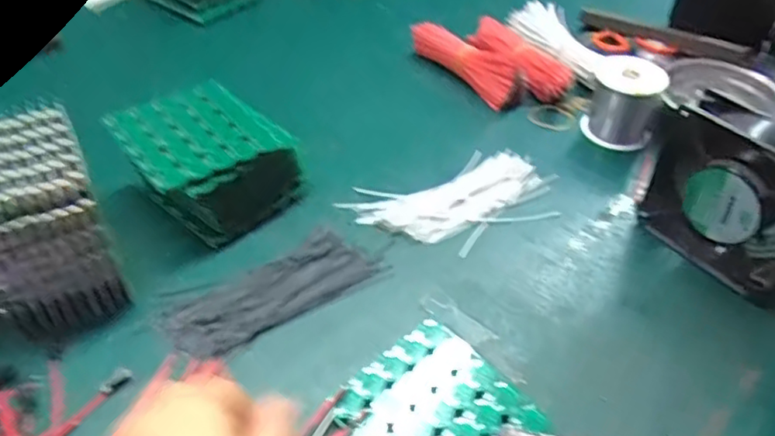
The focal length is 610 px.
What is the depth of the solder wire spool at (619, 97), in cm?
60.1
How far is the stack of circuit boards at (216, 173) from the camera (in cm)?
49.3
